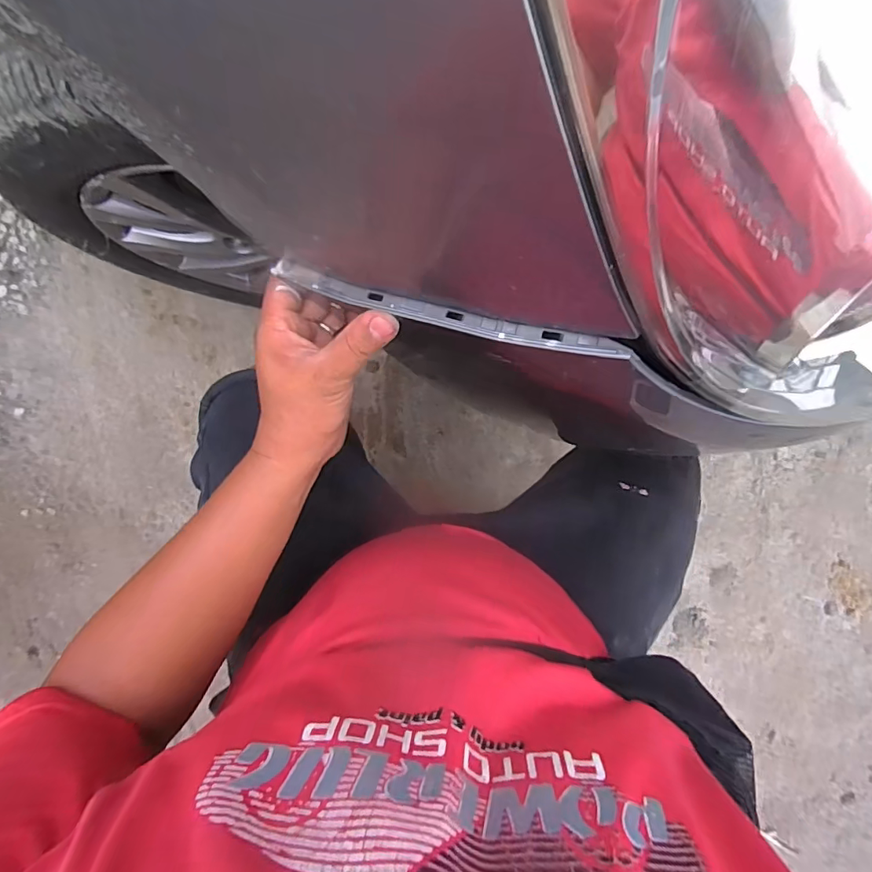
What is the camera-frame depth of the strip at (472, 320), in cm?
29.9
